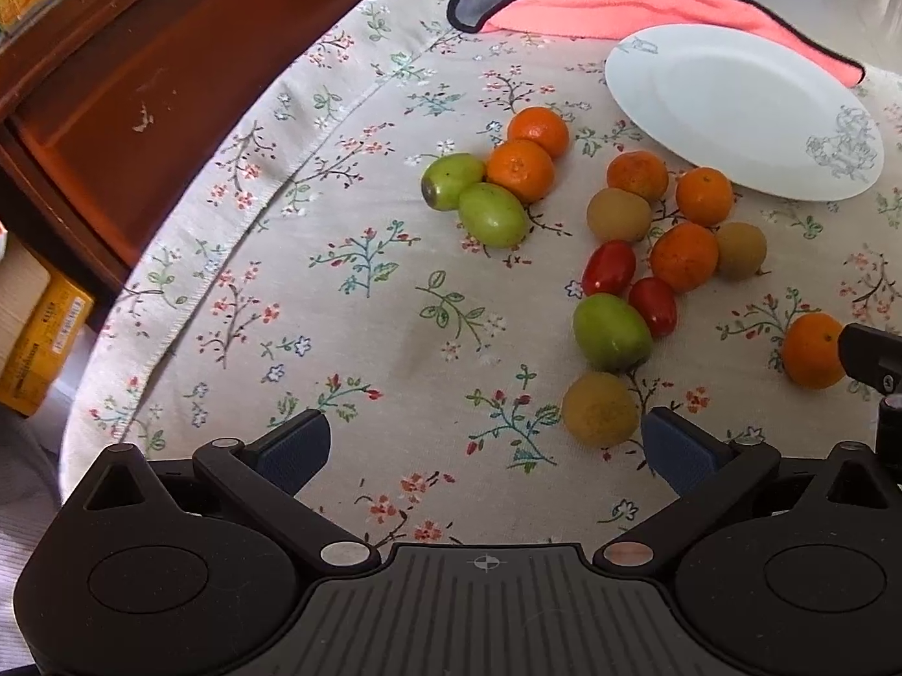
[request] Does the green fruit fit in 1.6 centimeters of space side to side?
[reply] No.
[request] Which of the two, the floral tablecloth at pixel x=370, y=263 or the brown kiwi, is further from the camera?
[reply] The floral tablecloth.
[request] Compare the depth of the lone orange and the dark wooden headboard. Which is farther?
[reply] The dark wooden headboard.
